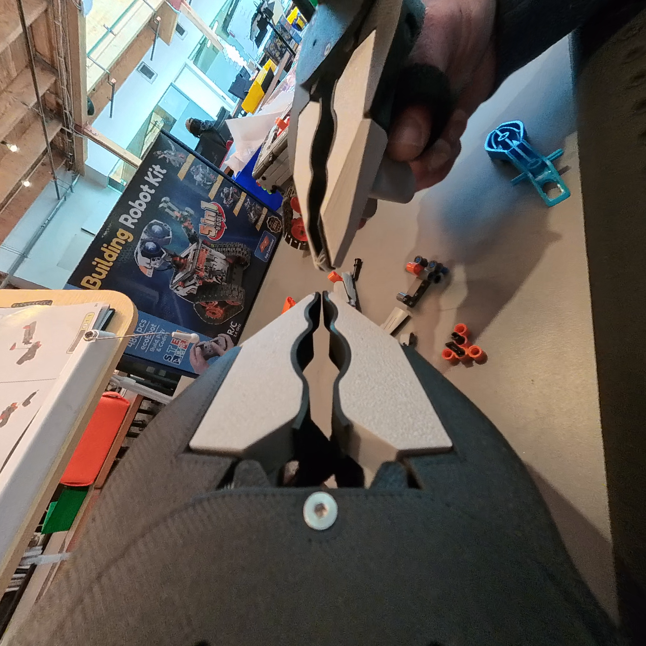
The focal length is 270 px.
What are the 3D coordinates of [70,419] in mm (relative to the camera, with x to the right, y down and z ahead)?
(-212, 81, 228)

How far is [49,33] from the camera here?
3603mm

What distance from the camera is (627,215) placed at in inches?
4.89

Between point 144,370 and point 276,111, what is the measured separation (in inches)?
50.83

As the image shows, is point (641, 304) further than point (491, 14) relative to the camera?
No

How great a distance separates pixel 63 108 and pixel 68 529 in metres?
6.404

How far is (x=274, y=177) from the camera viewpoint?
329 millimetres

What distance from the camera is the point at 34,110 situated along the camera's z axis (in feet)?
14.281

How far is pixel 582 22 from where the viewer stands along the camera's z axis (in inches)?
6.61

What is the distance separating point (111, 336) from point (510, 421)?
34.1 centimetres

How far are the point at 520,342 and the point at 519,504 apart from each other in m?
0.125

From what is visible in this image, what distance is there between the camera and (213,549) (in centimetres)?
4.5

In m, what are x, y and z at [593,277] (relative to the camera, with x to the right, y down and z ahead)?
(0.130, -0.022, 0.131)

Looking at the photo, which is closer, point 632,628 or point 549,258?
point 632,628

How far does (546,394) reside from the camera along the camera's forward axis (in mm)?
134

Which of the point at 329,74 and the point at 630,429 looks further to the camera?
the point at 329,74

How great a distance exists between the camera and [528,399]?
139 mm
